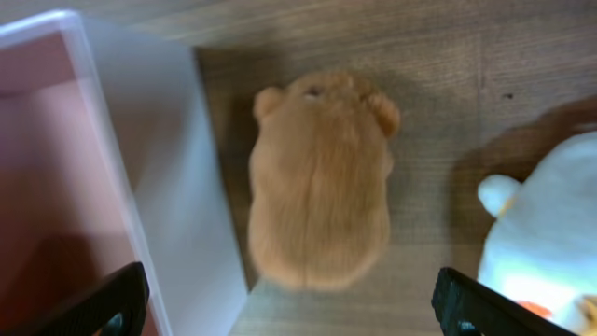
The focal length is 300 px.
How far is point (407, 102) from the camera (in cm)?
18.5
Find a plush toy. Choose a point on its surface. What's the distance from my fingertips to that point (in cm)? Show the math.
Where the fingertips would meet: pixel (295, 278), depth ≈ 9.5 cm
Plush toy: pixel (328, 119), depth ≈ 12.7 cm
Forward = object depth - fingertip depth = 12.7 - 9.5 = 3.2 cm
Right of the fingertips ≈ 1.4 cm
Down from the fingertips ≈ -5.4 cm
Distance = √(forward² + right² + down²) = √(3.2² + 1.4² + (-5.4)²) = 6.4 cm
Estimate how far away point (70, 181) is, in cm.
25.0
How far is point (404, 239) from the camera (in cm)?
20.4
